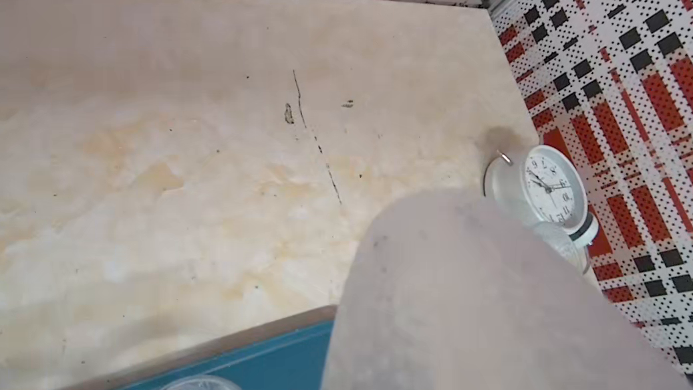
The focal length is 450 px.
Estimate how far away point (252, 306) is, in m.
0.379
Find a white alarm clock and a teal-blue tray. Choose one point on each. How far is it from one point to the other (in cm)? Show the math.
White alarm clock: at (538, 186), depth ≈ 52.3 cm
Teal-blue tray: at (275, 367), depth ≈ 36.7 cm
Gap across the image ≈ 31.9 cm
Depth gap = 52.3 - 36.7 = 15.6 cm
Distance = √(gap across the image² + depth gap²) = √(31.9² + 15.6²) = 35.5 cm
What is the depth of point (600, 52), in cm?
61.6
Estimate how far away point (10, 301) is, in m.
0.310
